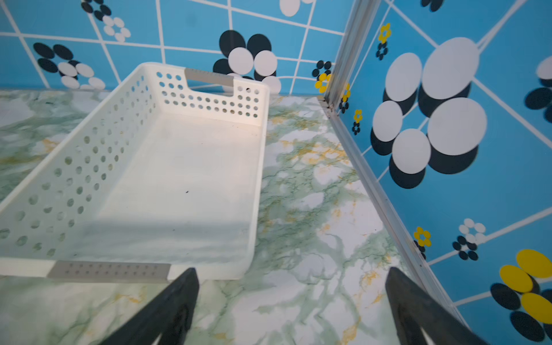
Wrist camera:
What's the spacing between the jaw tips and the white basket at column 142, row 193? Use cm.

26.1 centimeters.

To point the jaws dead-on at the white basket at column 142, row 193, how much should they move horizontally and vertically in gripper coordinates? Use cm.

19.9 centimeters left, then 5.8 centimeters down.

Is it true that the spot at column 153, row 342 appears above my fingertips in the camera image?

No.

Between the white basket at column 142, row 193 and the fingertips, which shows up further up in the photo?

The white basket at column 142, row 193.

